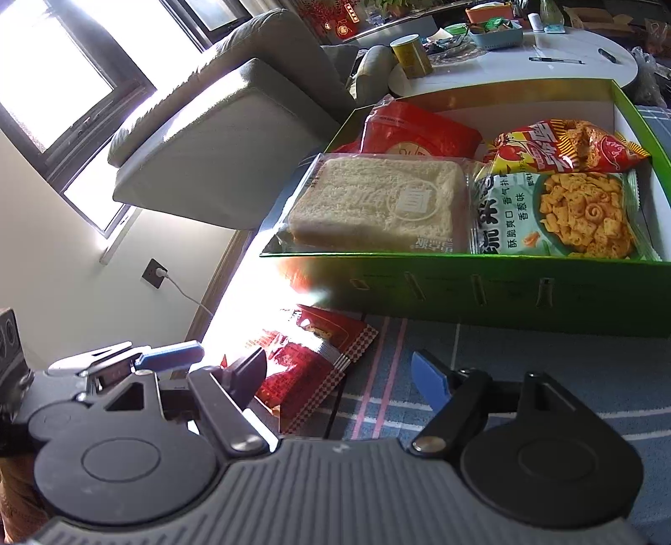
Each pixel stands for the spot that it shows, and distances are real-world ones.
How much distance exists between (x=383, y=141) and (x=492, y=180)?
90 millimetres

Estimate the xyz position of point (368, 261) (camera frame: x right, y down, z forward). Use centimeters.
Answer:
(1.6, -0.9, 16.7)

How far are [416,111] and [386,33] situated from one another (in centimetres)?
210.2

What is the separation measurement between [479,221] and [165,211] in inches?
31.69

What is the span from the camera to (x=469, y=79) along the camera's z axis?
1.879ft

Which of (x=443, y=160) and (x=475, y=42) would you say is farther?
(x=475, y=42)

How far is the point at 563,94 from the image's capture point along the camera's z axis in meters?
0.184

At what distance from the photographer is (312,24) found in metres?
1.703

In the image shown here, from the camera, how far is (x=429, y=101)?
10.14 inches

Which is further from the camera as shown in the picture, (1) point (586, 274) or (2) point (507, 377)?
(2) point (507, 377)

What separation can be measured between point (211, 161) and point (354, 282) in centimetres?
48.0

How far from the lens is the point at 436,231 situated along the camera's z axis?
166 millimetres

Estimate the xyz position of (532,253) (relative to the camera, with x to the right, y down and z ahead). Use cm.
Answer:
(10.2, -1.3, 14.2)

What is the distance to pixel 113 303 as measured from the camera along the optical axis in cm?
85.0

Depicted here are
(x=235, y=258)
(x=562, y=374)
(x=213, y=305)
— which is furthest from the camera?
(x=235, y=258)

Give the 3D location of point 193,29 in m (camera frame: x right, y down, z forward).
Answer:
(-0.827, -1.421, 1.201)

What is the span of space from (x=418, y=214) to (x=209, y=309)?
3.935 ft

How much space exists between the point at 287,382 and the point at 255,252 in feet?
0.653

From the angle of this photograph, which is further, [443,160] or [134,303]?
[134,303]

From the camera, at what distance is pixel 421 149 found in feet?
0.725

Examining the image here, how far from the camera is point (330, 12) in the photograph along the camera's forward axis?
161.2cm

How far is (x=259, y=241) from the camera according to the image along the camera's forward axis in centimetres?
36.4

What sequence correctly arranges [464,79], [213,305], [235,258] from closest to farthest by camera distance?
[464,79]
[213,305]
[235,258]
